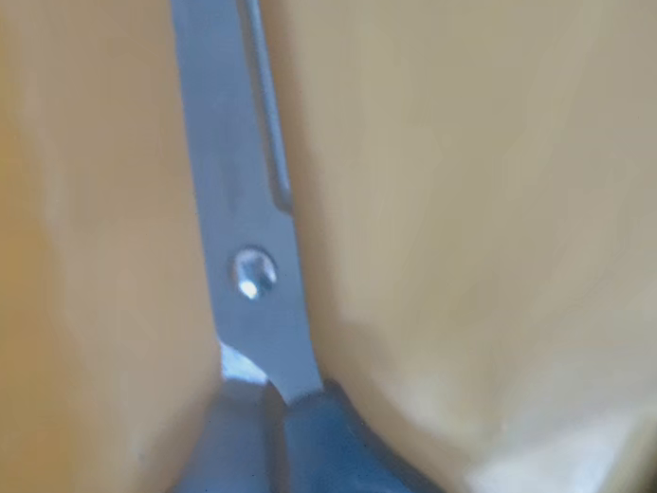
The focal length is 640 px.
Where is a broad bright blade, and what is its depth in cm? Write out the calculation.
Location: (227, 85)
Edges: (175, 43), (261, 29)
Apparent size = sqrt((261 - 175)^2 + (43 - 29)^2) = 87 px
True size: about 1.3 cm
Depth = focal length * true size / apparent size = 640 * 1.3 / 87 = 9.6 cm
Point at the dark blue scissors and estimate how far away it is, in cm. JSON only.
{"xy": [290, 461], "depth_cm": 11.4}
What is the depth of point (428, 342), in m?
0.115
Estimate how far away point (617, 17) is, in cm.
9.4
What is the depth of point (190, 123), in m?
0.099
